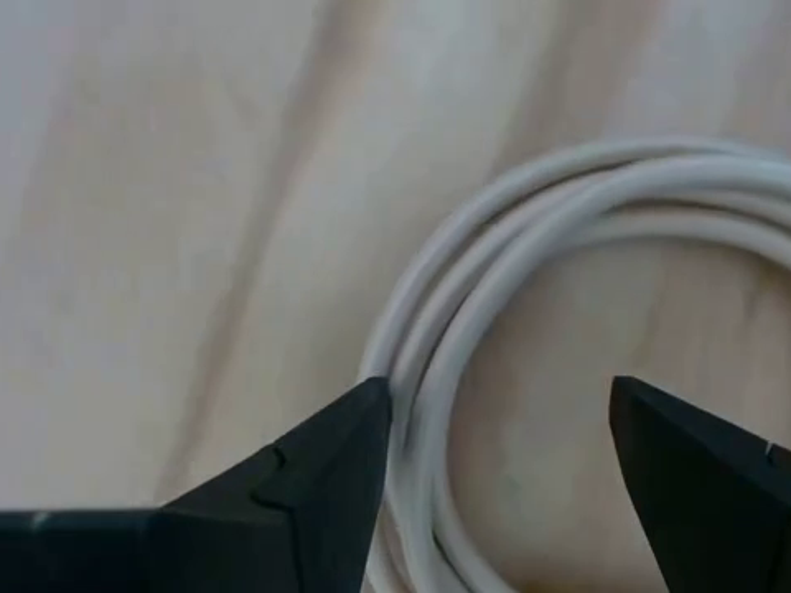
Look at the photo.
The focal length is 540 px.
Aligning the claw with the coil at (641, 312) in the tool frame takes 3.6 cm to the right and 1.0 cm up.
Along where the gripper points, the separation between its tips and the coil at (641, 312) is 2.2 cm.
